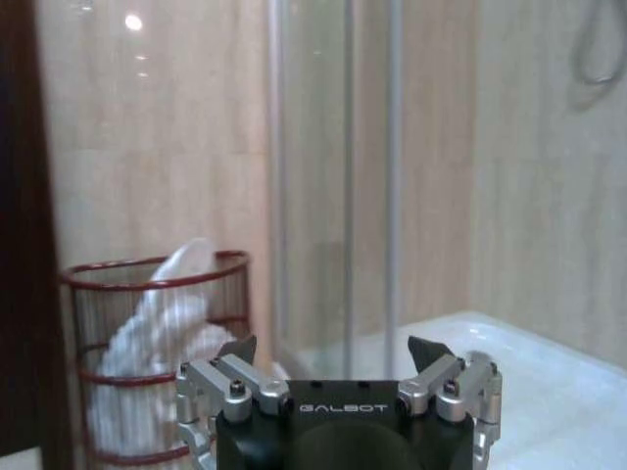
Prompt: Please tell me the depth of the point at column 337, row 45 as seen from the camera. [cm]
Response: About 56.5 cm.

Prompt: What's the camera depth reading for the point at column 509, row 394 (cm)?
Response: About 81.4 cm.

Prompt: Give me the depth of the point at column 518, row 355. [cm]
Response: About 95.9 cm.

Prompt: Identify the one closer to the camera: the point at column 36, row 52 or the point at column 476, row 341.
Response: The point at column 36, row 52.

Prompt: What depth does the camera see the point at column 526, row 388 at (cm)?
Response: About 84.0 cm.

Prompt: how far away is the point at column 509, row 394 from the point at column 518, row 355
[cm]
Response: About 18.8 cm.

